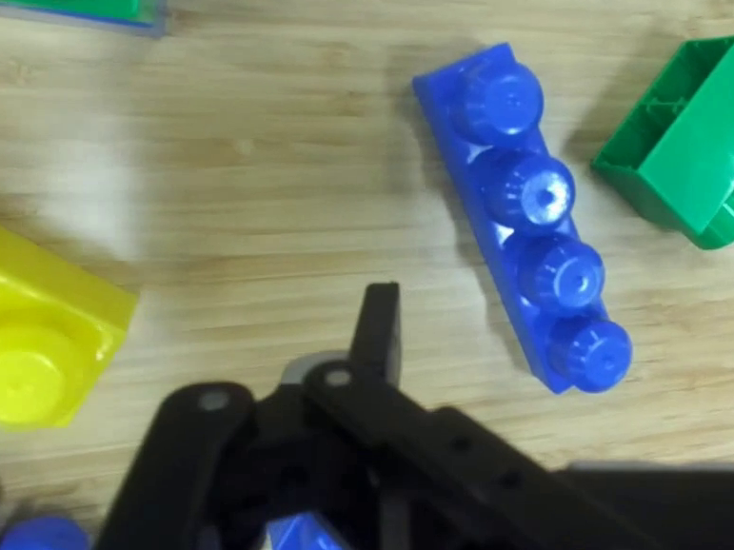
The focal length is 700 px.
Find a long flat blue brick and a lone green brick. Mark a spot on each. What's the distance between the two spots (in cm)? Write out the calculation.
Long flat blue brick: at (534, 232), depth: about 22.8 cm
Lone green brick: at (707, 138), depth: about 25.3 cm
Gap across the image: about 7.4 cm
Depth gap = 25.3 - 22.8 = 2.5 cm
Straight-line distance = sqrt(gap across the image^2 + depth gap^2) = sqrt(7.4^2 + 2.5^2) = 7.8 cm
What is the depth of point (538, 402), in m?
0.28
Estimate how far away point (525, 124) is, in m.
0.21
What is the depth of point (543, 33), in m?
0.25
